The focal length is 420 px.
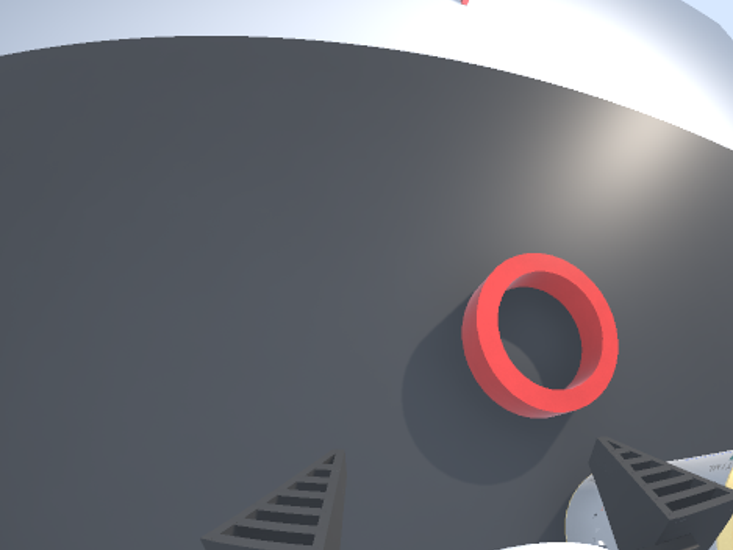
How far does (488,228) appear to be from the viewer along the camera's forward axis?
28.6 centimetres

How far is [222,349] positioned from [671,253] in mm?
370

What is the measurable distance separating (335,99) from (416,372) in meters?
0.22

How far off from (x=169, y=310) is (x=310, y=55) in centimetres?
25.6

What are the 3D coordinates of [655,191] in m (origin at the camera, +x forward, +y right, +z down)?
(0.343, 0.286, -0.083)

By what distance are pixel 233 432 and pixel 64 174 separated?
0.753 ft

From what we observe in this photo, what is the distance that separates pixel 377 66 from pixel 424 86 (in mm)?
47

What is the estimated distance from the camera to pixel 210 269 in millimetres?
243

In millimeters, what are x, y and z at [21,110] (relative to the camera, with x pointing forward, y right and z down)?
(278, -323, -150)

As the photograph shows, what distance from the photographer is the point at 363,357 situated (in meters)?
0.23

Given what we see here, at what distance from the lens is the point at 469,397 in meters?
0.23

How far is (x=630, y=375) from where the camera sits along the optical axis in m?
0.25

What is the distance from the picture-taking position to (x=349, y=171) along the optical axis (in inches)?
11.42

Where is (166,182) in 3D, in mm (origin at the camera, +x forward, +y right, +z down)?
(265, -139, -64)

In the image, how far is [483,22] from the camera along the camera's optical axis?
1.75 meters

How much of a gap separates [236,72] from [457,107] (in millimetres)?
194

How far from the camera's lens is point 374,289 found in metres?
0.25

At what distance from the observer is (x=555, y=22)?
192.8cm
